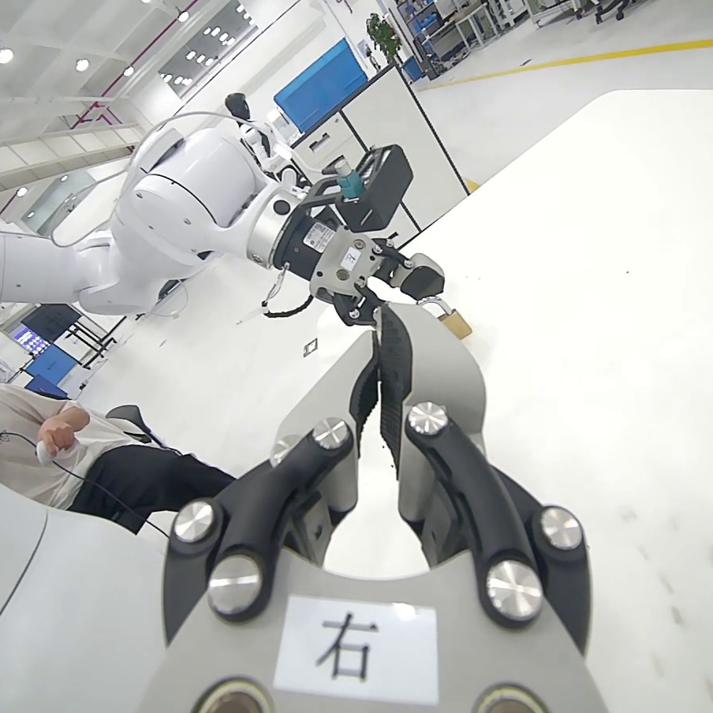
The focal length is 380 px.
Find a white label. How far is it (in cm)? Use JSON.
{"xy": [337, 647], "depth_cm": 5.2}
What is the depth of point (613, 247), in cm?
33.8
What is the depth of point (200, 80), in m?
5.332
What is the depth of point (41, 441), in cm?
103.5
